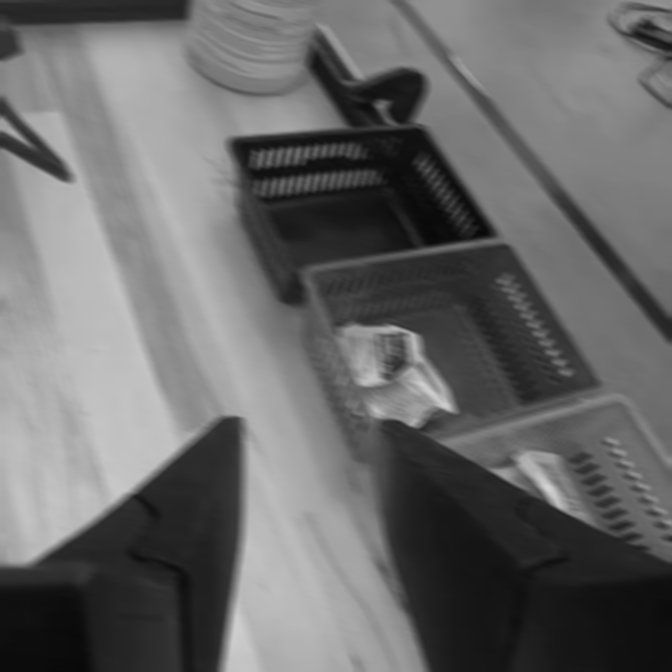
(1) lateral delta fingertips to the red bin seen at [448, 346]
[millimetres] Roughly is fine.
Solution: 119 millimetres to the right
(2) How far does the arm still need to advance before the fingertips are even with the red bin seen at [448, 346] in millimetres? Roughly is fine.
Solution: approximately 279 millimetres
